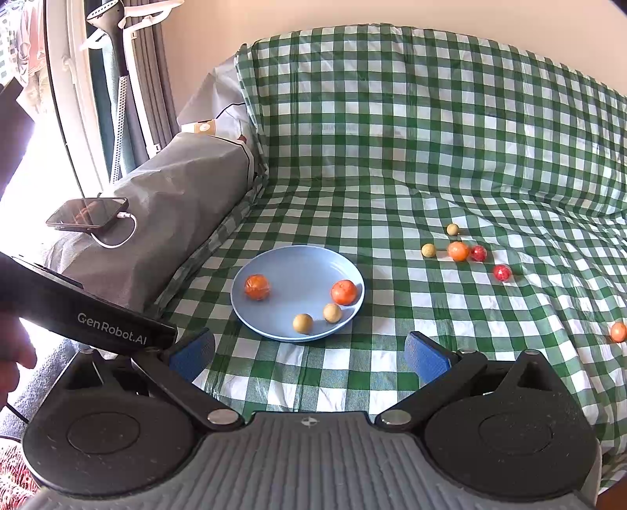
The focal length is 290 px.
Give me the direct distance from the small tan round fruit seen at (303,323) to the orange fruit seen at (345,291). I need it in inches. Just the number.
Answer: 3.0
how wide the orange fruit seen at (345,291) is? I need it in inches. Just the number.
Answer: 1.5
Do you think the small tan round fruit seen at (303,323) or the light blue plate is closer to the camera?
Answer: small tan round fruit
